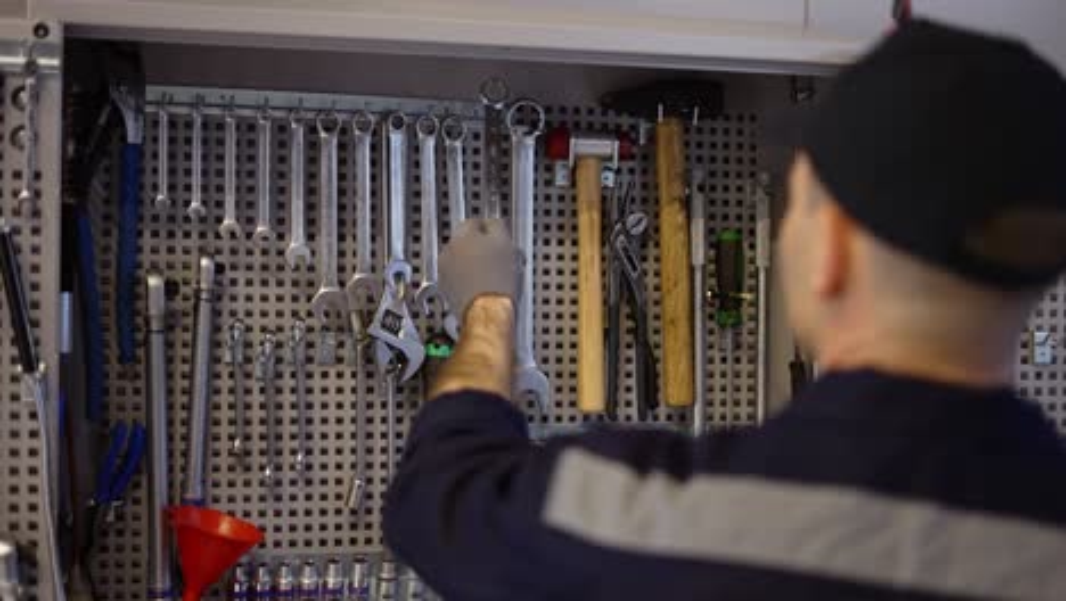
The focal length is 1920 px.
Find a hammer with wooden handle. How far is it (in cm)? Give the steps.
Location: (673, 215)
Edges: (668, 83), (679, 406)
Size in the image = √((679 - 668)² + (406 - 83)²) = 323 px
Real size ≈ 34.7 cm
Depth = focal length × real size / size in the image = 1920 × 34.7 / 323 = 206.3 cm
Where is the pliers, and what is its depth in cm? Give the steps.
Location: (634, 299)
Edges: (620, 183), (638, 417)
Size in the image = √((638 - 620)² + (417 - 183)²) = 235 px
Real size ≈ 25.3 cm
Depth = focal length × real size / size in the image = 1920 × 25.3 / 235 = 206.7 cm
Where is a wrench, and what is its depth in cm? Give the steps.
Location: (525, 244)
Edges: (522, 101), (545, 415)
Size in the image = √((545 - 522)² + (415 - 101)²) = 315 px
Real size ≈ 33.1 cm
Depth = focal length × real size / size in the image = 1920 × 33.1 / 315 = 201.8 cm
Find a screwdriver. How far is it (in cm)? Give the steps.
Location: (730, 301)
Edges: (727, 426), (730, 231)
Size in the image = √((730 - 727)² + (426 - 231)²) = 195 px
Real size ≈ 21.4 cm
Depth = focal length × real size / size in the image = 1920 × 21.4 / 195 = 210.7 cm
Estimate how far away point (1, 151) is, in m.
1.719
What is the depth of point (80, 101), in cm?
185.5
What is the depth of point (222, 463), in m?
1.997
